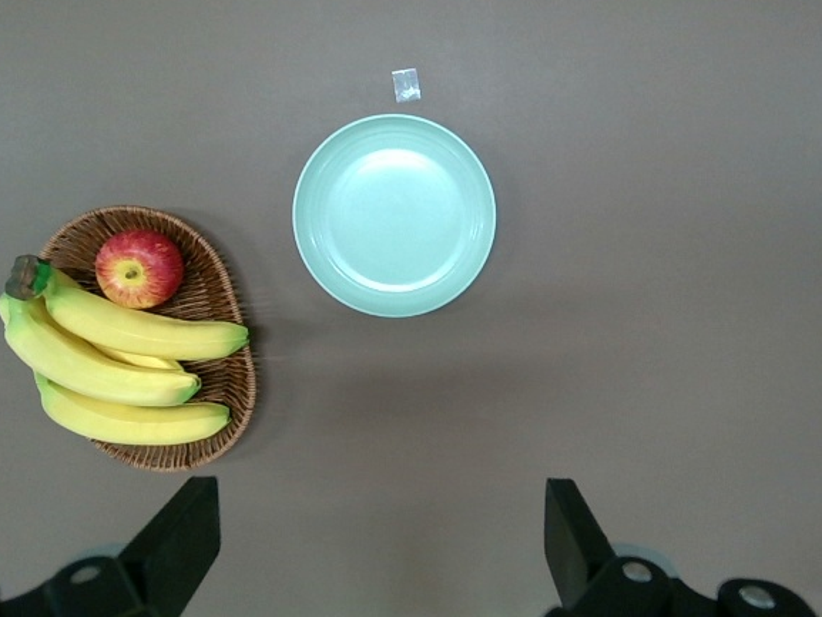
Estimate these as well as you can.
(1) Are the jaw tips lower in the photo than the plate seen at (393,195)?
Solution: Yep
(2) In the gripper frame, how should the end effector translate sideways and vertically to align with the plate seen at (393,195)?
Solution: 1.5 cm to the left / 11.3 cm up
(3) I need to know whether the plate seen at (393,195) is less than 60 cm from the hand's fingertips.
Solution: Yep
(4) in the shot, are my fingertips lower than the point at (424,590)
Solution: Nope
